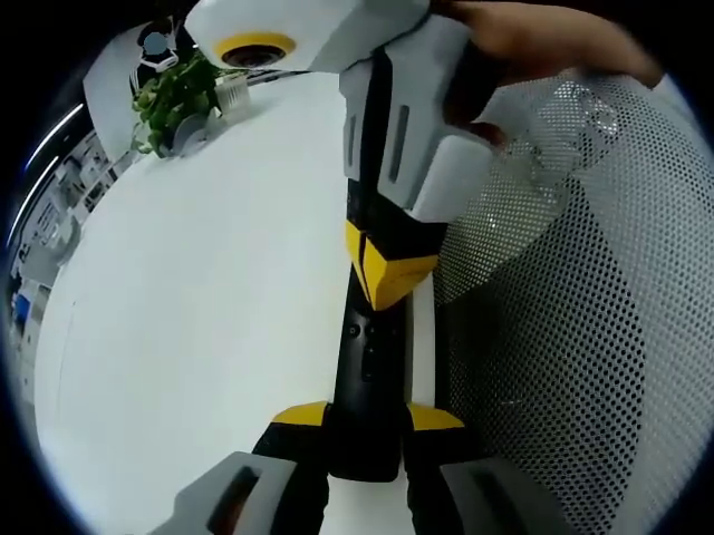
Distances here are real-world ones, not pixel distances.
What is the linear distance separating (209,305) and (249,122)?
502mm

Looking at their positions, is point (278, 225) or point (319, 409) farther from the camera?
point (278, 225)

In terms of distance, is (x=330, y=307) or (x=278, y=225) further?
(x=278, y=225)

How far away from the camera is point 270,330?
15.0cm

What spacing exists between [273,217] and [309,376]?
0.501 feet

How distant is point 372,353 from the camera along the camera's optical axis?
12.9 centimetres

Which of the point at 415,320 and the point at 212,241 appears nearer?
the point at 415,320

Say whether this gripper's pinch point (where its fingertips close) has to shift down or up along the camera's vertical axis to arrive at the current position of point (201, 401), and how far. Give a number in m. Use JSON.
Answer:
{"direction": "down", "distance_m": 0.031}

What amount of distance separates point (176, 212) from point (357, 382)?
0.323m

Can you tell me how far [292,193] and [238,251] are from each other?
0.086 m

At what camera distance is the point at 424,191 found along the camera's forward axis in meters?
0.064

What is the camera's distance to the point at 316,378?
0.134 meters

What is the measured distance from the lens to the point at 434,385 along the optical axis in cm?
13.0

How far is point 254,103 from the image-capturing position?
53.6 centimetres

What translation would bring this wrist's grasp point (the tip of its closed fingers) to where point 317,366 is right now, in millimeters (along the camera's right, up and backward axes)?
(-30, 1, -13)

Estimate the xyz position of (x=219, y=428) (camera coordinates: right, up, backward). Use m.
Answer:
(-0.100, -0.095, -0.112)

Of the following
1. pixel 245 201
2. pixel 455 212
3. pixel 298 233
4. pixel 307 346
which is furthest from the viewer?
pixel 245 201

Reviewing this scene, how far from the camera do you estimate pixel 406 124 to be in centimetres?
6.1

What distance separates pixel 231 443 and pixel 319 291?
0.411 feet

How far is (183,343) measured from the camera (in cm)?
14.2

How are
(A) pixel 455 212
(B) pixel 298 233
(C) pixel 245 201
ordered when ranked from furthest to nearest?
(C) pixel 245 201 → (B) pixel 298 233 → (A) pixel 455 212

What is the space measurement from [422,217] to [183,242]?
260mm

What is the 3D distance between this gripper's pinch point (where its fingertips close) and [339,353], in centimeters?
2.0

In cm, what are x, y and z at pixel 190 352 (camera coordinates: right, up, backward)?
(-13.9, -5.2, -13.8)

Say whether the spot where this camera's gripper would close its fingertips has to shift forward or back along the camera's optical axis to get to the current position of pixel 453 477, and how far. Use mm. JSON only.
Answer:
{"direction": "back", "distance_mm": 77}

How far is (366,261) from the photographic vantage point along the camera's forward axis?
11.2 cm

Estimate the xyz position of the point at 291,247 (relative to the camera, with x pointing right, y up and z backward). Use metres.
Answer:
(-0.065, 0.032, -0.187)
